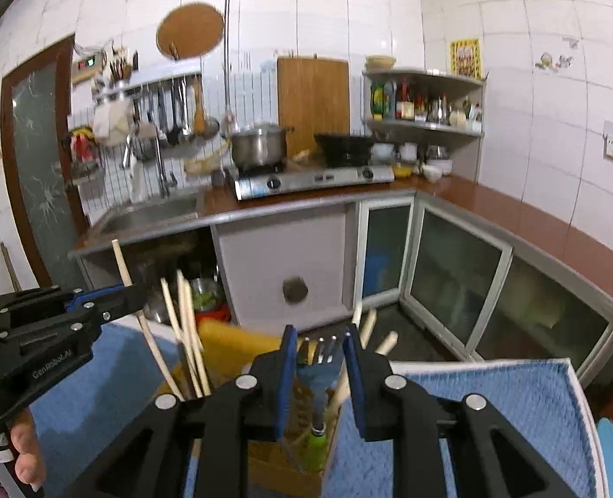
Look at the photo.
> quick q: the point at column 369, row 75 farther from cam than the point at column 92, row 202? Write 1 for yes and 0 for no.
1
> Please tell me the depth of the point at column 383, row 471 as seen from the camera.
21.2 cm
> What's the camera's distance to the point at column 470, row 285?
97.3 cm
